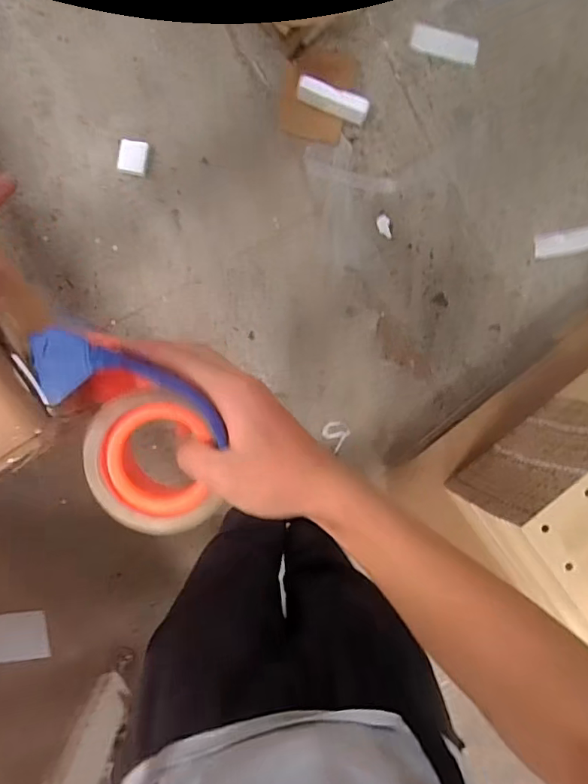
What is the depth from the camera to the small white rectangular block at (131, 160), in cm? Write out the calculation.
Edges: (136, 140), (130, 175)
True span parallel to the image plane ≈ 8.1 cm
Span in pixels = √((136 - 130)² + (175 - 140)²) = 36 px
Focal length ≈ 500 px
Distance from the camera = focal length × true span / span in pixels = 500 × 8.1 / 36 = 112.5 cm
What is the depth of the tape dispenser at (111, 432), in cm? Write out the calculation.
Edges: (67, 328), (176, 534)
True span parallel to the image plane ≈ 15.5 cm
Span in pixels = √((176 - 67)² + (534 - 328)²) = 233 px
Distance from the camera = focal length × true span / span in pixels = 500 × 15.5 / 233 = 33.3 cm
